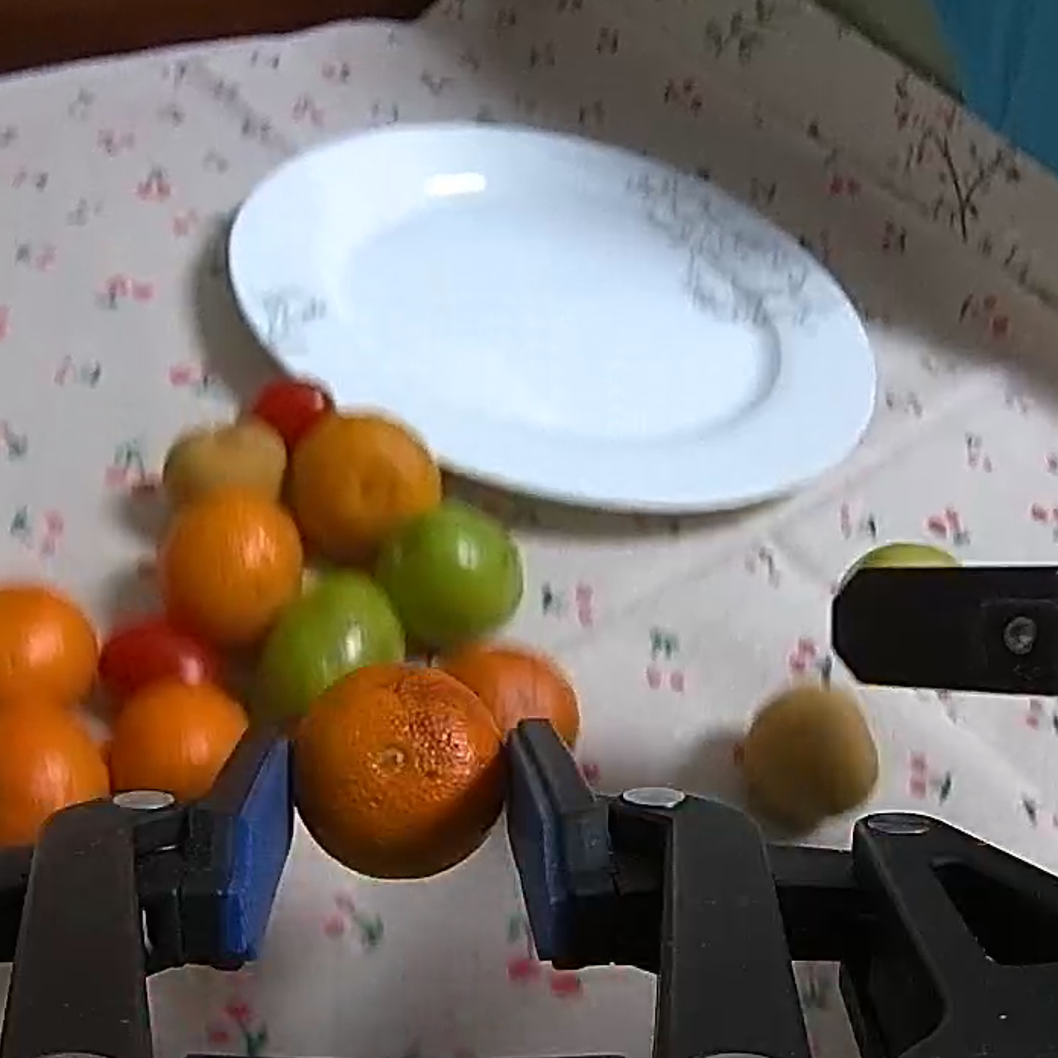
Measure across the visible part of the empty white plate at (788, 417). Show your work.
Physical size: about 20.3 cm
Edge pixels: (232, 225), (872, 408)
Size in the image = sqrt((872 - 232)^2 + (408 - 225)^2) = 666 px
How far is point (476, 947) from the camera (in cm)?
19.6
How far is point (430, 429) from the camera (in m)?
0.284
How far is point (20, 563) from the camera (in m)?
0.250
